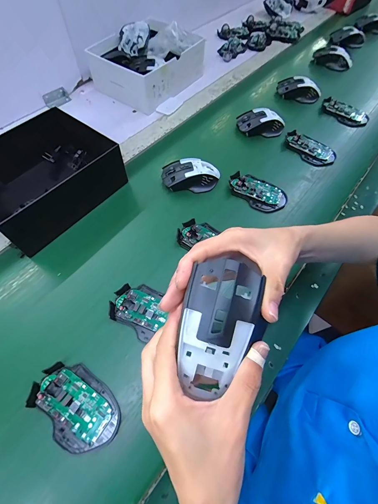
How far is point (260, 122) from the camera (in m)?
0.55
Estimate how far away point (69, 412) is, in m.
0.30
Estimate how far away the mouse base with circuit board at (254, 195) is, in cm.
48.6
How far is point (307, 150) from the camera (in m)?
0.53
